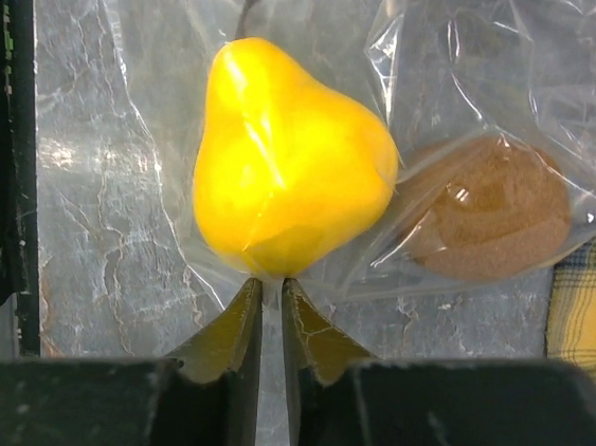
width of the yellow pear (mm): 65
